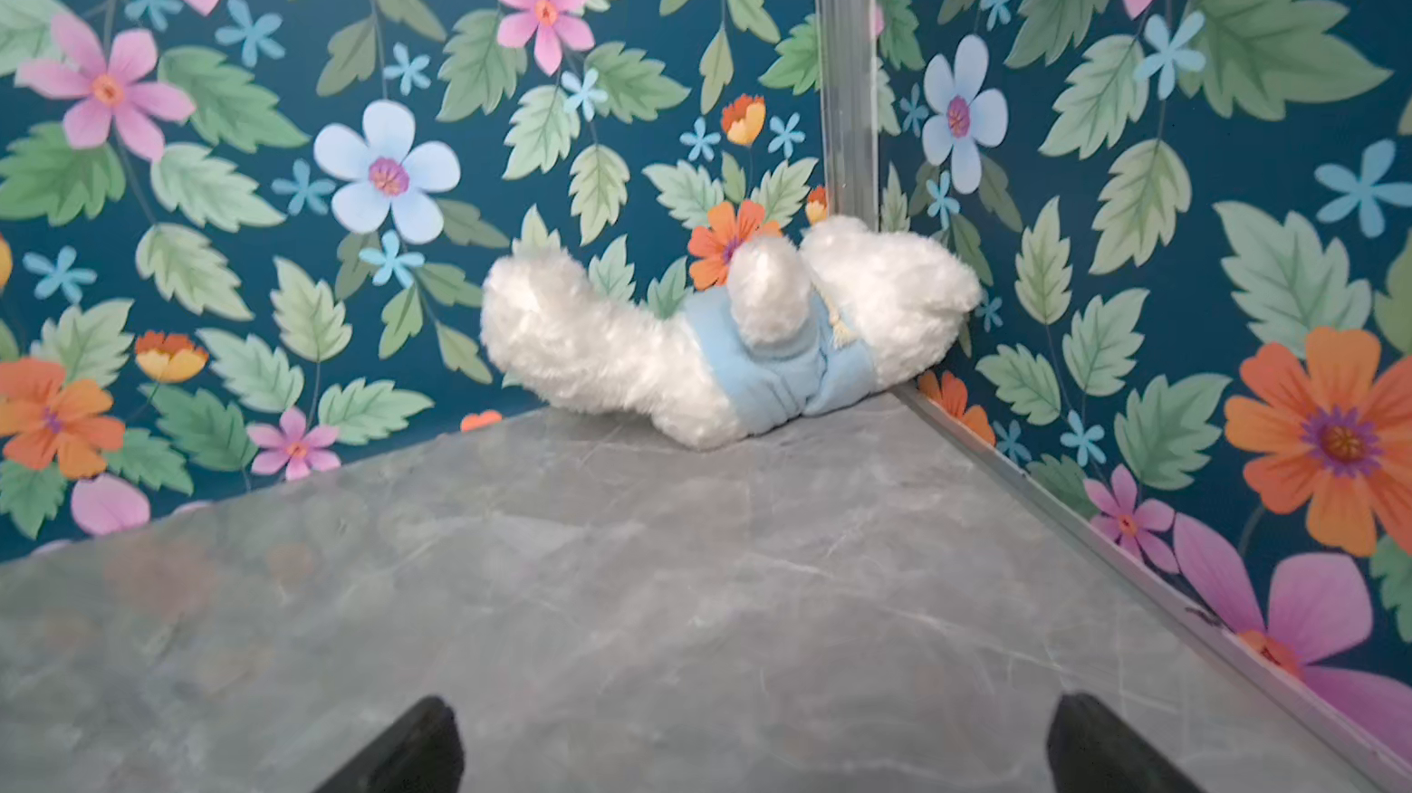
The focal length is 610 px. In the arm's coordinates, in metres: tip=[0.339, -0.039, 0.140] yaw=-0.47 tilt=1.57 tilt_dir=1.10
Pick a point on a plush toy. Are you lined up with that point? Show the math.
Plush toy: at (830, 320)
Where the gripper would land, going straight down: below the image
Offset right in the image ≈ 0.046 m
Offset up in the image ≈ 0.283 m
Image right, in the arm's axes = (cos(yaw), sin(yaw)) = (cos(-0.47), sin(-0.47)) = (0.892, -0.453)
Image up, in the arm's axes = (-sin(yaw), cos(yaw)) = (0.453, 0.892)
Move = offset right · image right + offset up · image up = 0.046 · (0.892, -0.453) + 0.283 · (0.453, 0.892) = (0.169, 0.232) m
Target = tip + move = (0.339, -0.039) + (0.169, 0.232) = (0.508, 0.193) m
Distance to move = √(0.169² + 0.232²) = 0.287 m
Lined up (within 0.02 m)? 0.287 ≥ 0.02, so no
